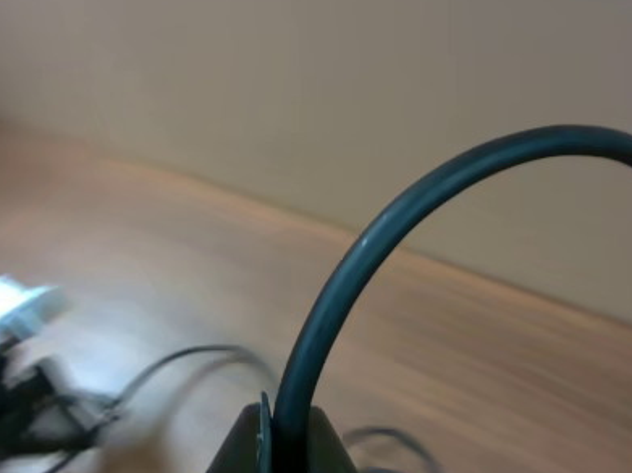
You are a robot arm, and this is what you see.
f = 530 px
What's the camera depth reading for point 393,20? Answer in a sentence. It's about 17.3 inches away.
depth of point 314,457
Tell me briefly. Close to 2.8 inches.
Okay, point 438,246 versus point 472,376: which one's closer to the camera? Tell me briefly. point 472,376
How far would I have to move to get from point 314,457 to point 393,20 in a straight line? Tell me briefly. About 16.9 inches.
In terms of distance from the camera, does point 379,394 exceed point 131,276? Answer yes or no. No
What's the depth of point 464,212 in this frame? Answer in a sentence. Point 464,212 sits about 20.8 inches away.
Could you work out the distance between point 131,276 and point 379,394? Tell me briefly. Around 12.2 inches, point to point.
